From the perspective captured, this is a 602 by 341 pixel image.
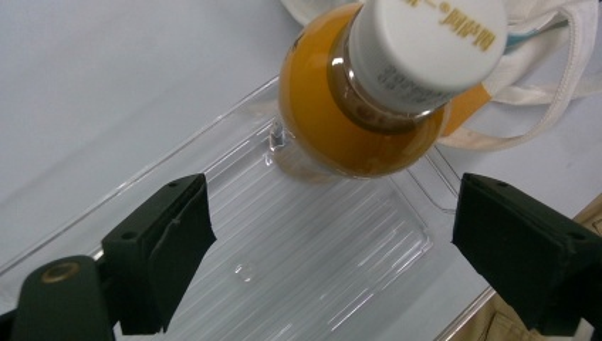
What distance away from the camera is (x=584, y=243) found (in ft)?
0.202

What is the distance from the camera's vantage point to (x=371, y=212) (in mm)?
233

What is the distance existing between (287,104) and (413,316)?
8.25 inches

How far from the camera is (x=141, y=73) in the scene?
0.215 meters

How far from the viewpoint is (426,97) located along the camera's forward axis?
0.214 ft

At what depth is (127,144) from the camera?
0.695 ft

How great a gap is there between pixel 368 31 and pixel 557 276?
0.209 ft

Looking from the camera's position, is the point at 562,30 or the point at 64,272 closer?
the point at 64,272

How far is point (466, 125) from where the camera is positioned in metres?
0.247

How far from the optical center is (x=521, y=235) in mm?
72

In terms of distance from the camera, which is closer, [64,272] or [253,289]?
[64,272]

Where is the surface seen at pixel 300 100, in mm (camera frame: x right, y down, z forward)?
(0, -22, 94)

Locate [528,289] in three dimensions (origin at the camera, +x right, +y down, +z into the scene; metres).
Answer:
(0.053, 0.027, 0.071)

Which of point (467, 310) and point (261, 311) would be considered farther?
point (467, 310)

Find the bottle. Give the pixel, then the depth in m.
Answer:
(369, 93), 0.073 m

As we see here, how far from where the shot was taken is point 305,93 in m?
0.093

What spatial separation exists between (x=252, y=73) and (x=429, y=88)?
7.27 inches

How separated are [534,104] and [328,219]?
202 millimetres
